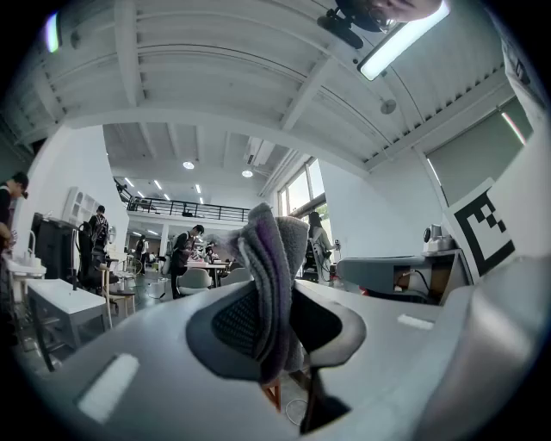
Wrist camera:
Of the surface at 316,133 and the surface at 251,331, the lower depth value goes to the surface at 251,331.
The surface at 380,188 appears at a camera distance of 7 feet.
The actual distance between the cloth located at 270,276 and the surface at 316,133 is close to 7 feet.
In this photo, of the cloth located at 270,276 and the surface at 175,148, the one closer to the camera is the cloth located at 270,276.
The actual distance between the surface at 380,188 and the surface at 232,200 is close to 21 feet.
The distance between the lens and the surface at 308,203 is 15 feet.
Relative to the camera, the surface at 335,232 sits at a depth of 10 feet.
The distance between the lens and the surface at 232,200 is 22 feet.
